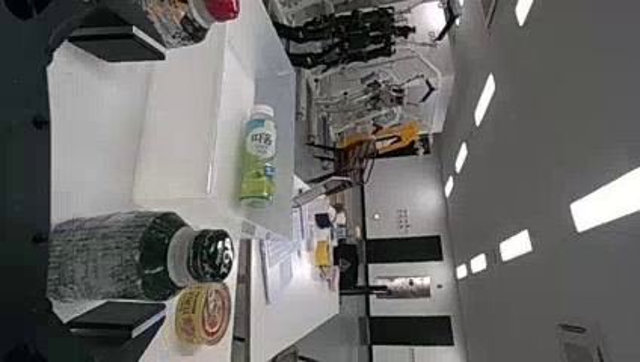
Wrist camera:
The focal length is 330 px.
How far does pixel 171,26 lie from the point of view of this shot (m)?
0.285
Give the pixel coordinates of a bottle.
258,162
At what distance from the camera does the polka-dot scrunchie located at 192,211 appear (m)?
Not in this picture.
